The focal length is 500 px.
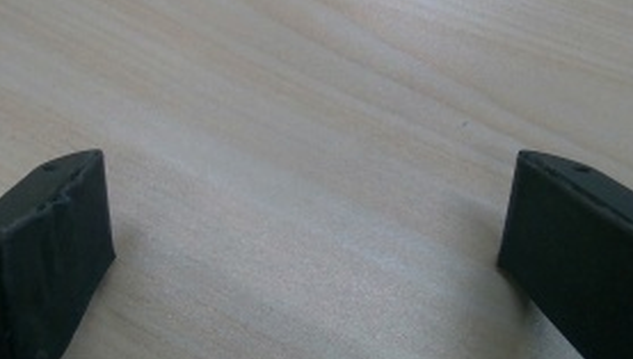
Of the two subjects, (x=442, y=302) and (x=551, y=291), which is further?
(x=442, y=302)

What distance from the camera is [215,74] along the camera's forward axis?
0.391ft

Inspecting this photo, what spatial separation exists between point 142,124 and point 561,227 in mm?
85

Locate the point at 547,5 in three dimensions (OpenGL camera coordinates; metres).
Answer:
(0.063, 0.048, -0.139)

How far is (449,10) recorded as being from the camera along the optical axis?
0.443ft

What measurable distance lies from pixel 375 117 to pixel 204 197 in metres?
0.04

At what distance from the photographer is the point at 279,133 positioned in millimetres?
114

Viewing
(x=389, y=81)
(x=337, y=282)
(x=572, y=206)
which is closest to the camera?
(x=572, y=206)

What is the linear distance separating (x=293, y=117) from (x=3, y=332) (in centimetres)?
7.5

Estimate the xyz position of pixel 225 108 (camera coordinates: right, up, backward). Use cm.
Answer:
(-2.2, 1.7, -11.5)

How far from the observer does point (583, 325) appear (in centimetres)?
7.7

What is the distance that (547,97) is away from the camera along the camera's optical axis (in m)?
0.13

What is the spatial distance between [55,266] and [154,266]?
0.03m

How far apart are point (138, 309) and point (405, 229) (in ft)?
0.19

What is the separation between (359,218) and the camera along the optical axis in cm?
10.8

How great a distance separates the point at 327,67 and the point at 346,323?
0.06 m

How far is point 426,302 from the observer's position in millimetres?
102

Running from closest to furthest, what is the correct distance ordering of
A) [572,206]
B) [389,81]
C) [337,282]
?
[572,206]
[337,282]
[389,81]

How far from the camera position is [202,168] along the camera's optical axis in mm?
109

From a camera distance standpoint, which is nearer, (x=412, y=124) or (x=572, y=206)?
(x=572, y=206)

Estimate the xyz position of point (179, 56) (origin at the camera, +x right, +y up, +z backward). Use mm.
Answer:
(-35, 31, -120)

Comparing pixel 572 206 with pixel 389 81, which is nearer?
pixel 572 206

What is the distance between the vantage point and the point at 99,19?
0.403ft
